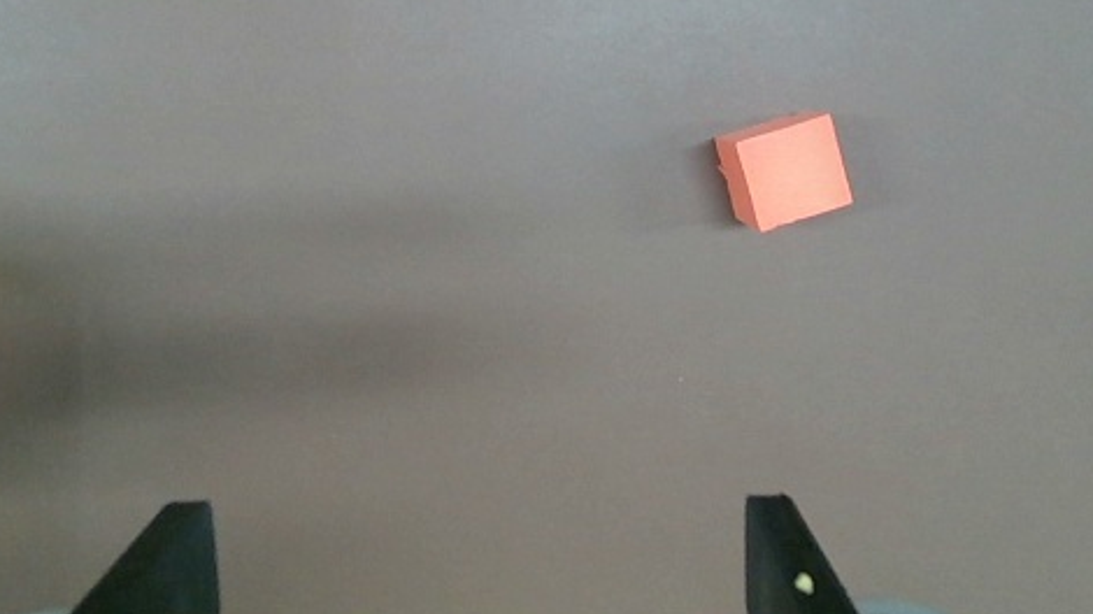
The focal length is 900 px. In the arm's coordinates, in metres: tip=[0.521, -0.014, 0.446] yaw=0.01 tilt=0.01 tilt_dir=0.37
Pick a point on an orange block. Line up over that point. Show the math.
Orange block: pixel (782, 168)
Going straight down, the gripper lands at: (515, 196)
Gap right in the picture ≈ 0.165 m
Gap up in the picture ≈ 0.022 m
Picture right, in the arm's axes = (cos(yaw), sin(yaw)) = (cos(0.01), sin(0.01)) = (1.000, 0.010)
Picture up, in the arm's axes = (-sin(yaw), cos(yaw)) = (-0.010, 1.000)
Move = gap right × picture right + gap up × picture up = 0.165 × (1.000, 0.010) + 0.022 × (-0.010, 1.000) = (0.165, 0.024) m
New position = tip + move = (0.521, -0.014) + (0.165, 0.024) = (0.686, 0.010) m
Distance to move = √(0.165² + 0.024²) = 0.167 m
Lined up to begin with (within 0.02 m)? 0.167 ≥ 0.02, so no
